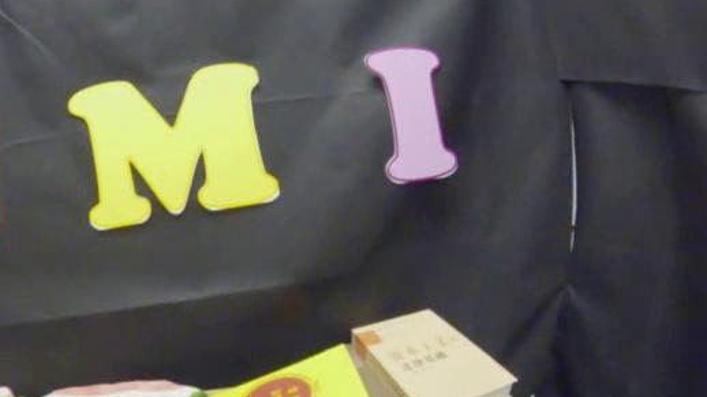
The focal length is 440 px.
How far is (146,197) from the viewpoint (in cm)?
71.9

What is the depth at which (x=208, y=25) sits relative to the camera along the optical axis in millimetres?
729

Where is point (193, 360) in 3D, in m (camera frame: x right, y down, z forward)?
(-0.300, 0.363, 0.759)

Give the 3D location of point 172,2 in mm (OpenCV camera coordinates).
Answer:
(-289, -436, 696)

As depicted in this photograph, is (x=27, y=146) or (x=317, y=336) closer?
(x=27, y=146)

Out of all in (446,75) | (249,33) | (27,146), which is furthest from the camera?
(446,75)

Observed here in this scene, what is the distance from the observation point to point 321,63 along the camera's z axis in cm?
81.9

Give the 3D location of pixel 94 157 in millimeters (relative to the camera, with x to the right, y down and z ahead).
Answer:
(-443, -98, 677)

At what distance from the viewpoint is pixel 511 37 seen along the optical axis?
3.270ft

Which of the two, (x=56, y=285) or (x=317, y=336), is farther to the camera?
(x=317, y=336)

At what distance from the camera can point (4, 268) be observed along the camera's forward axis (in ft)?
2.001

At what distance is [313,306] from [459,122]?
0.552 metres

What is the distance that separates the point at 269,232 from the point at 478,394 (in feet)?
1.603

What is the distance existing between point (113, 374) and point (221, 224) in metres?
0.409

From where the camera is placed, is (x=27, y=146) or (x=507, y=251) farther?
(x=507, y=251)

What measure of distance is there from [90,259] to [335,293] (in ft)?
1.574

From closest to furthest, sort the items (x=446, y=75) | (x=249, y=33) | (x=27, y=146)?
1. (x=27, y=146)
2. (x=249, y=33)
3. (x=446, y=75)

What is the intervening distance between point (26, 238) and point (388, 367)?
684mm

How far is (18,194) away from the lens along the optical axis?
61.8 centimetres

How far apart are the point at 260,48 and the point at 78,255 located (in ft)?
1.836

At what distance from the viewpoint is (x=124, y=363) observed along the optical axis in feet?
2.314

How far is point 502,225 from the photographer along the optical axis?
1.020m

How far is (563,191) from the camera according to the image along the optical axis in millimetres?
1097
